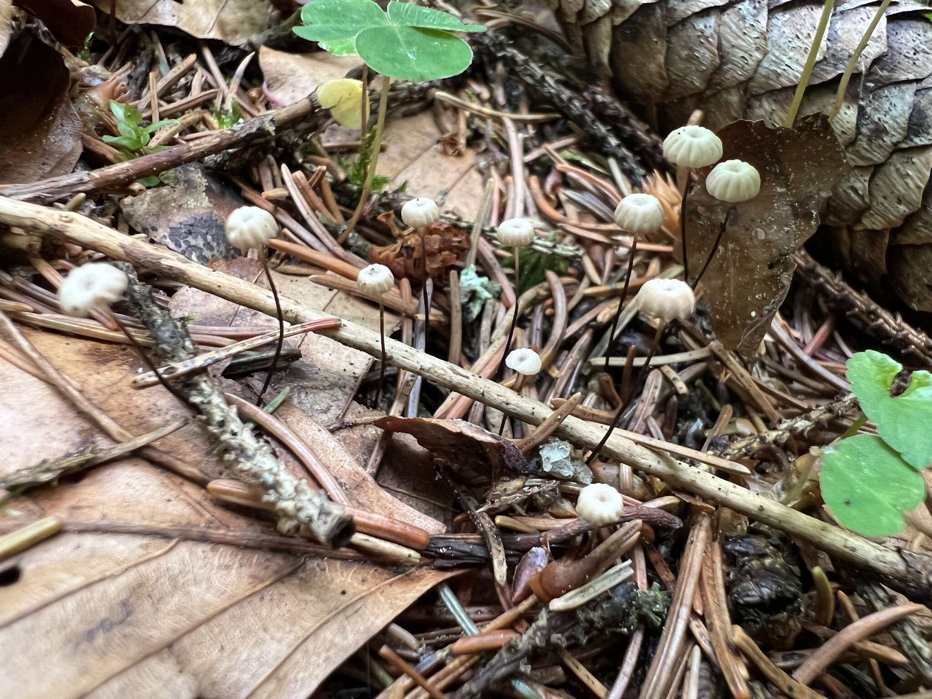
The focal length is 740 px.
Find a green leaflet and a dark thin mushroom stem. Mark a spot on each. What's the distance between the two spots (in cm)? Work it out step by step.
Green leaflet: pixel (868, 484), depth: about 6.2 cm
Dark thin mushroom stem: pixel (510, 334), depth: about 7.8 cm
Difference across the image: about 3.2 cm
Depth difference = 7.8 - 6.2 = 1.6 cm
Straight-line distance = sqrt(difference across the image^2 + depth difference^2) = sqrt(3.2^2 + 1.6^2) = 3.6 cm
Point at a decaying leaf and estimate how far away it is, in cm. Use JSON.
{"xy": [762, 223], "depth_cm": 8.1}
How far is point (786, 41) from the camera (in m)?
0.088
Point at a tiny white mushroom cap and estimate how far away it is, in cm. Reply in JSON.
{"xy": [90, 288], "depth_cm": 5.6}
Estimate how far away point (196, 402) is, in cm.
6.2
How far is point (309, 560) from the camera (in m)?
0.057
